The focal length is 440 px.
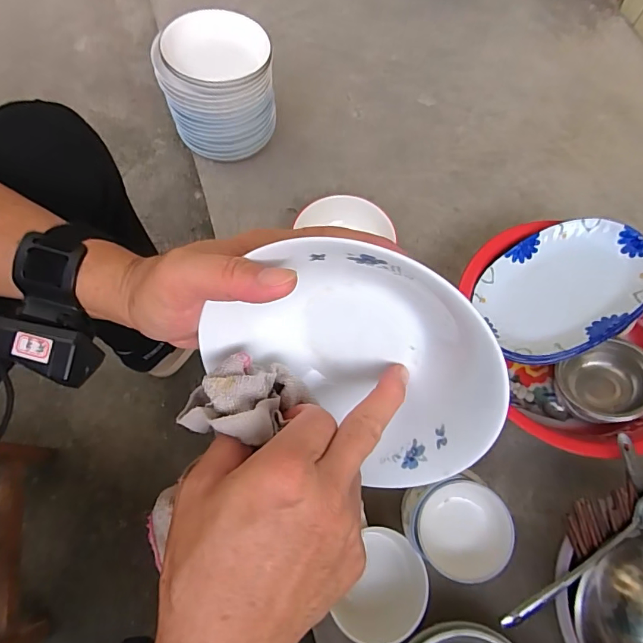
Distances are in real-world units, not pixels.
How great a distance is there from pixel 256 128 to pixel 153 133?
0.334 m

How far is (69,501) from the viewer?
73.8 centimetres

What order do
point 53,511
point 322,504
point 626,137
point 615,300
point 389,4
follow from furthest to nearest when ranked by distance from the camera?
1. point 389,4
2. point 626,137
3. point 53,511
4. point 615,300
5. point 322,504

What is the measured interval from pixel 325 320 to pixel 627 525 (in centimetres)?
55.0

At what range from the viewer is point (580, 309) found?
65.8 cm

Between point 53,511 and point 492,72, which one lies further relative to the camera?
point 492,72

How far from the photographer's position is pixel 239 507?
0.663ft

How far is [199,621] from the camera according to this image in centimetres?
18.8

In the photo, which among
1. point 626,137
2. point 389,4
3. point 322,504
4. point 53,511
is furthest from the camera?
point 389,4

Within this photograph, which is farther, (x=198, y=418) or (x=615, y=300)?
(x=615, y=300)

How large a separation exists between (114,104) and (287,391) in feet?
3.772

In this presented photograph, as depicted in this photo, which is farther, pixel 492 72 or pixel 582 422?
pixel 492 72

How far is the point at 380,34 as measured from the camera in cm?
104.4

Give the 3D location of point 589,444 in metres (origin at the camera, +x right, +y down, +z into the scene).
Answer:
(0.362, 0.166, 0.589)

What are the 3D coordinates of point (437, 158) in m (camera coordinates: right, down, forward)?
(0.248, -0.349, 0.949)

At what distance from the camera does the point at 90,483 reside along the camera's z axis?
29.11 inches

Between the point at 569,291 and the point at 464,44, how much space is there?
707 millimetres

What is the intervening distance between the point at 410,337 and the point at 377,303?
31 millimetres

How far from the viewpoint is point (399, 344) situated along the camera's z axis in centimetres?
28.4

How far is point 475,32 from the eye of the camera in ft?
3.454

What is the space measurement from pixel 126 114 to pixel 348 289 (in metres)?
1.099

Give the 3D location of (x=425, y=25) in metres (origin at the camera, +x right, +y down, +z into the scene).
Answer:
(0.252, -0.711, 1.070)

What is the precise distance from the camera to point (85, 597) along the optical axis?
0.682 meters
